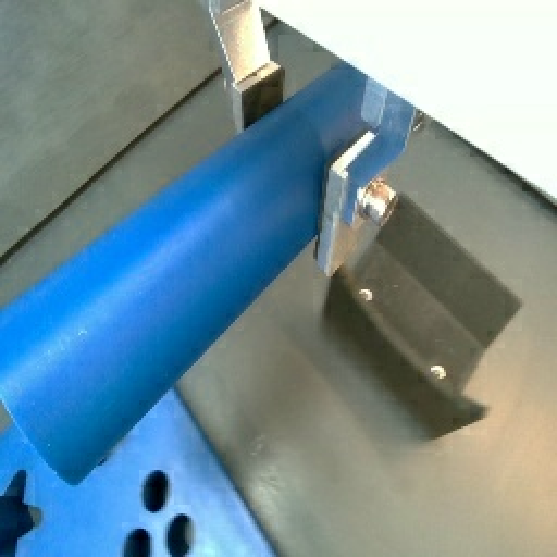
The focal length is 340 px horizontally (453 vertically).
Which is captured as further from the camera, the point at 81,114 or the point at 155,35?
the point at 155,35

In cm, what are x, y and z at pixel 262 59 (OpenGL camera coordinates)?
(-0.4, 6.8, -14.0)

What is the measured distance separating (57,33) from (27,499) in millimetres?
309

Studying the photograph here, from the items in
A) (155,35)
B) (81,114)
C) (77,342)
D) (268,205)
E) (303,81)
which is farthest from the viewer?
(303,81)

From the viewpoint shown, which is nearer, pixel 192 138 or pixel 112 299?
pixel 112 299

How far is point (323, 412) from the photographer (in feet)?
0.925

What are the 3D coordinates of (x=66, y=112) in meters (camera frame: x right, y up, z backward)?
(-0.207, 0.128, -0.340)

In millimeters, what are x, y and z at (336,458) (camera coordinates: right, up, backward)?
(51, -106, -270)

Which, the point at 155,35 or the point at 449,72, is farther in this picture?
the point at 155,35

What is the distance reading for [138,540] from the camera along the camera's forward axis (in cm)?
22.0

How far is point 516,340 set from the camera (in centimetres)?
29.8

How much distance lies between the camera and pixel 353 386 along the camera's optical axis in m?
0.288

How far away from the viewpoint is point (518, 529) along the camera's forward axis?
0.250 metres

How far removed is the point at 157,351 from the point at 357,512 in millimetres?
221

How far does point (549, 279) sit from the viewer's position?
0.317m

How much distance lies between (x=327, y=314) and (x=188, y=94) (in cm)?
25.8

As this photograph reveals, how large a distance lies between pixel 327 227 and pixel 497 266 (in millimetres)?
276

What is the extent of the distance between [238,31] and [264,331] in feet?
0.679

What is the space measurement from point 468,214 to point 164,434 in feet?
1.059

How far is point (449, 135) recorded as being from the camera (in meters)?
0.380

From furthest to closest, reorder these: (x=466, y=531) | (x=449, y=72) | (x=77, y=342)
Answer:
1. (x=466, y=531)
2. (x=77, y=342)
3. (x=449, y=72)

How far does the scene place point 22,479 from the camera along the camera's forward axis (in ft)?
0.732

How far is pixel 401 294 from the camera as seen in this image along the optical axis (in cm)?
30.8
